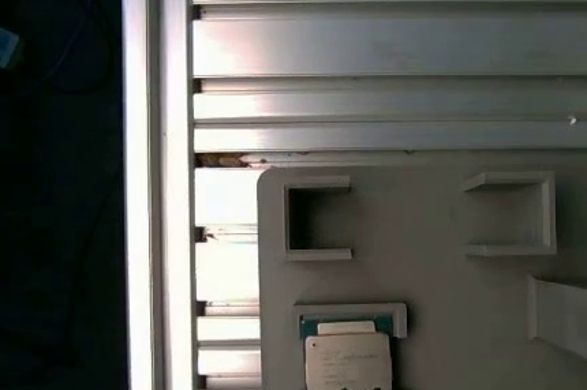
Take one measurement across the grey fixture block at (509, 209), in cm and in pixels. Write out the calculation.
Physical span ≈ 3.8 cm
Endpoints: (508, 172), (511, 255)
Span in the image = √((511 - 508)² + (255 - 172)²) = 83 px
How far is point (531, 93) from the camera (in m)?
0.290
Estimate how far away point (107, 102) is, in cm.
112.5
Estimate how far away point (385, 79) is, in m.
0.290
